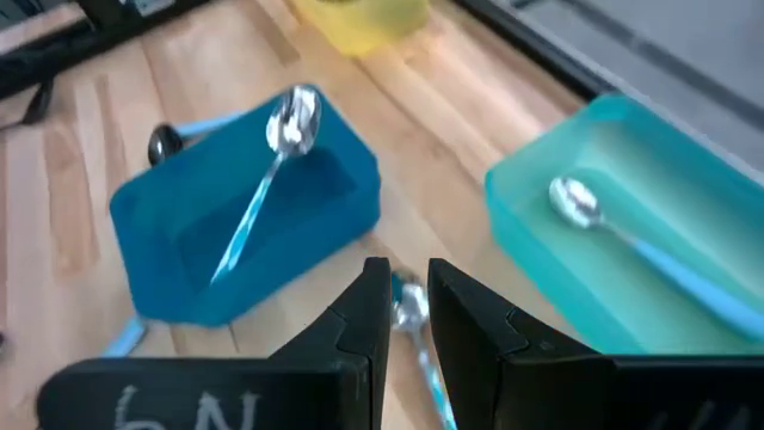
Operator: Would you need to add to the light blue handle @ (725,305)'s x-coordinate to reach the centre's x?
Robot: No
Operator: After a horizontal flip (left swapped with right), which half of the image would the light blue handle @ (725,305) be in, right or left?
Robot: Left
